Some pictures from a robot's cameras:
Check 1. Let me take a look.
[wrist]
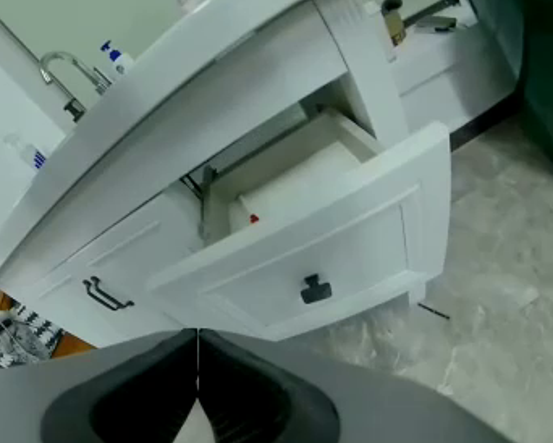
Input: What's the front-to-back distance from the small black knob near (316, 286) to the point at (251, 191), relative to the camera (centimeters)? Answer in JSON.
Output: {"answer_cm": 19}
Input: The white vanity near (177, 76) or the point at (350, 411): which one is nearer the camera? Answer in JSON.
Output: {"answer": "point at (350, 411)"}
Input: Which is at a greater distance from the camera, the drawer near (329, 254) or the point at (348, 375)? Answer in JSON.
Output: {"answer": "drawer near (329, 254)"}
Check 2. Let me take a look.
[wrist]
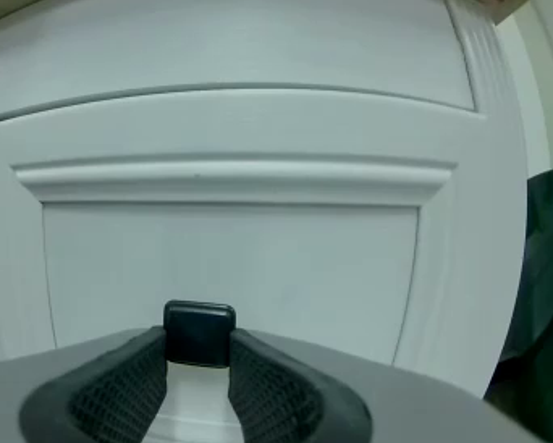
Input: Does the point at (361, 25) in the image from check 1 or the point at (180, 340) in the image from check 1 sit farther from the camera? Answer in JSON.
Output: {"answer": "point at (361, 25) in the image from check 1"}
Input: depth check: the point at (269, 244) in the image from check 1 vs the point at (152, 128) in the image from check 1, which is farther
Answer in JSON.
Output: {"answer": "point at (152, 128) in the image from check 1"}
